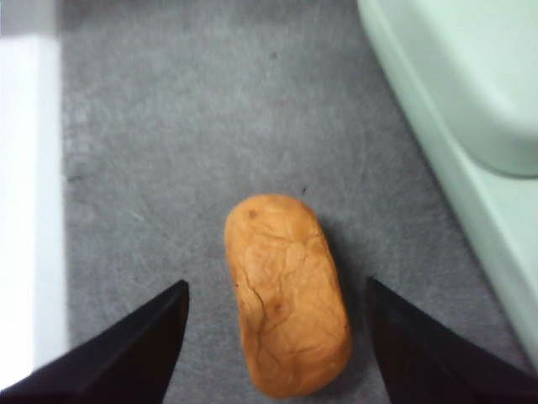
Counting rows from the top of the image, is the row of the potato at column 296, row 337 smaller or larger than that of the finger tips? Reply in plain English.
The row number is larger for the potato at column 296, row 337.

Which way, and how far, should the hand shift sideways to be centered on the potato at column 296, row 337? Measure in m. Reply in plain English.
Looks like 0.007m right.

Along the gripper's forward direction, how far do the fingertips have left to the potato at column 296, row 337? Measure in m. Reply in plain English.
0.015m from the fingertips.

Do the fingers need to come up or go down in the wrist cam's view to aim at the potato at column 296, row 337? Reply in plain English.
I'd say down.

